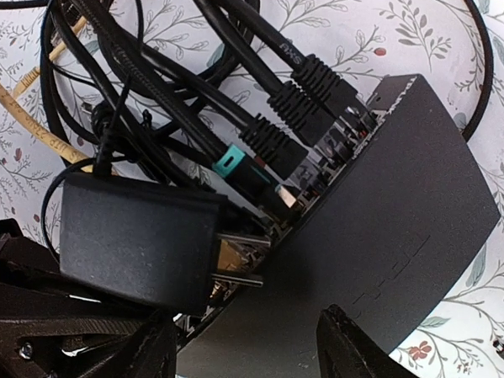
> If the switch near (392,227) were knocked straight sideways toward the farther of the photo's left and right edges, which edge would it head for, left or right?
Left
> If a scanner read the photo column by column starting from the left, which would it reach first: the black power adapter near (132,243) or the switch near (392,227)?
The black power adapter
